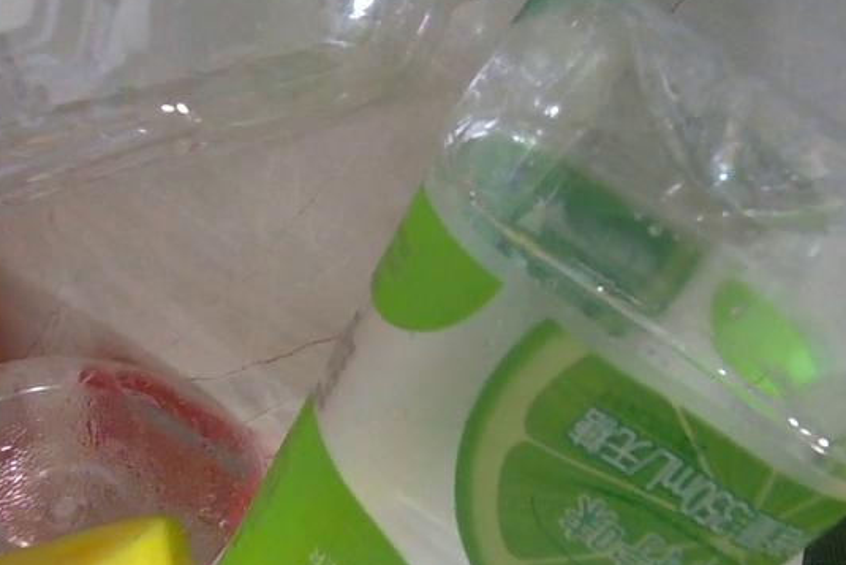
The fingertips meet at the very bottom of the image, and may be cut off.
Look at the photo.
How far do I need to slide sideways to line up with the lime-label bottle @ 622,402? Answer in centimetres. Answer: right 1.1 cm
